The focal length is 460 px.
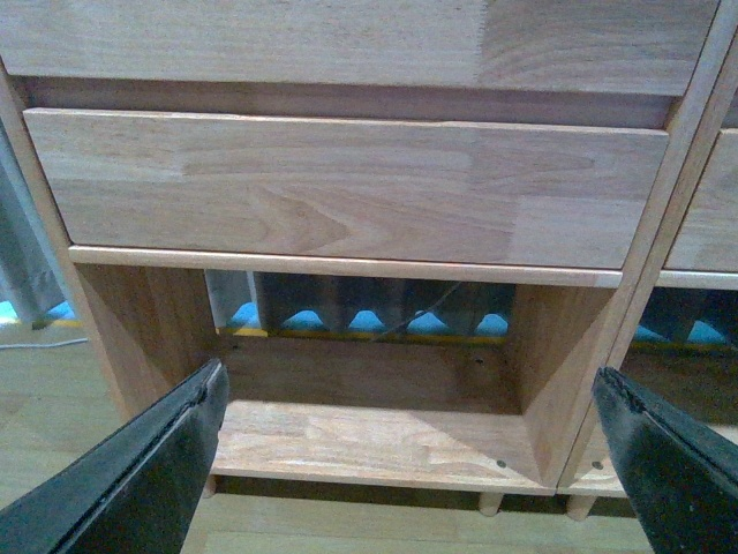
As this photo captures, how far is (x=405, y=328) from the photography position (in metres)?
0.942

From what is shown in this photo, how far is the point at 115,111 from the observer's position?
385 mm

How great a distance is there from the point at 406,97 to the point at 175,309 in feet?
1.632

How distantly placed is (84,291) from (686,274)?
23.89 inches

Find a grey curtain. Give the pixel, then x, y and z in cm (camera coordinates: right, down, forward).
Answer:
(17, 255), at (-75.0, -5.9, 97.4)

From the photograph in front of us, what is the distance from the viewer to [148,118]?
15.00 inches

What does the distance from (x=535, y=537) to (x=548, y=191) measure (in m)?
0.560

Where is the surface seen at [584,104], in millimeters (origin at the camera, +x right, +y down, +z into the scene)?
(169, -140, 359)

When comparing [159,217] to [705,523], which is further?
[159,217]

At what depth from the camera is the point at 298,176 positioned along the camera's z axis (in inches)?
15.86

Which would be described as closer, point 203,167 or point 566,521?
point 203,167

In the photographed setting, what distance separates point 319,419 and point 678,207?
58.4 cm

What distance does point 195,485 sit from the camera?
0.087 m

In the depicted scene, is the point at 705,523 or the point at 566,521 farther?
the point at 566,521

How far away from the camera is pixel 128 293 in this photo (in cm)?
56.0

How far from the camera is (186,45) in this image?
35.1 cm

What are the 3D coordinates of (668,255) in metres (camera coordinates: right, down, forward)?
(0.284, -0.026, 0.433)

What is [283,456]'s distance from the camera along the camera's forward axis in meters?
0.699
